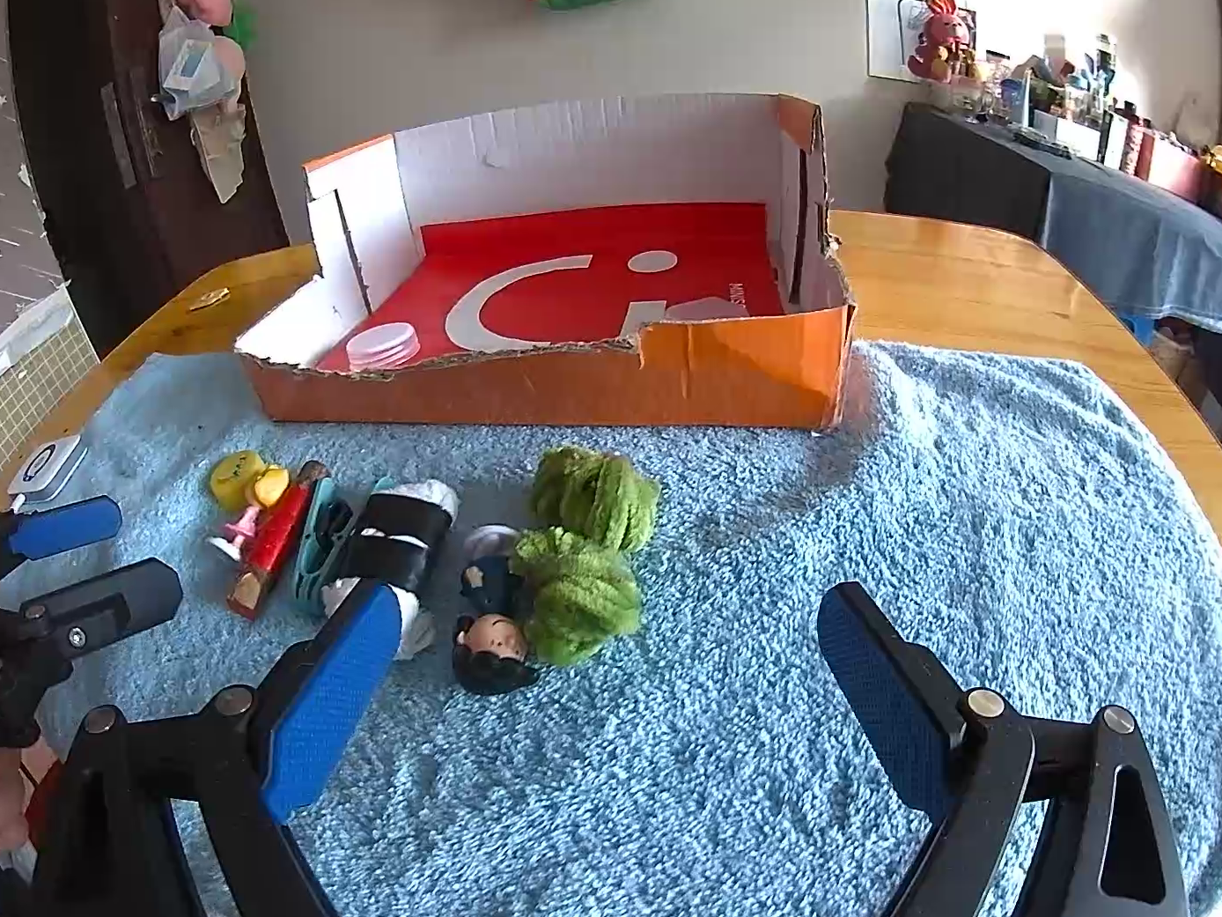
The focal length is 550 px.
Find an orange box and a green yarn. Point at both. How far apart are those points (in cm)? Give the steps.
Orange box: pixel (646, 149), depth ≈ 33.7 cm
Green yarn: pixel (602, 499), depth ≈ 16.6 cm
Difference in the image plane ≈ 22.0 cm
Depth difference = 33.7 - 16.6 = 17.1 cm
Distance = √(difference in the image plane² + depth difference²) = √(22.0² + 17.1²) = 27.9 cm
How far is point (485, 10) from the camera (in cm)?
97.4
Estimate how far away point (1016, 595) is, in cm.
14.1
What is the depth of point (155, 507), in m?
0.217
